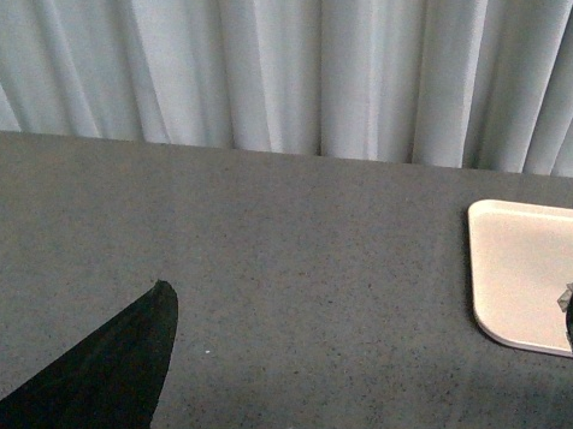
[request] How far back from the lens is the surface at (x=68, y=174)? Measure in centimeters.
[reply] Approximately 66.9 cm.
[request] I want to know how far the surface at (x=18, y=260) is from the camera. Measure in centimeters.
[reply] Approximately 50.9 cm.
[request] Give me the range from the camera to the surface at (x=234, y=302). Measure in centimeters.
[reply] Approximately 44.5 cm.
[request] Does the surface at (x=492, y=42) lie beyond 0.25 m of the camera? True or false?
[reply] True.
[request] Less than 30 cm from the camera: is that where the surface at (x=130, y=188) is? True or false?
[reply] False.
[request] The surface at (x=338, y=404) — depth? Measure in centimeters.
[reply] Approximately 35.1 cm.
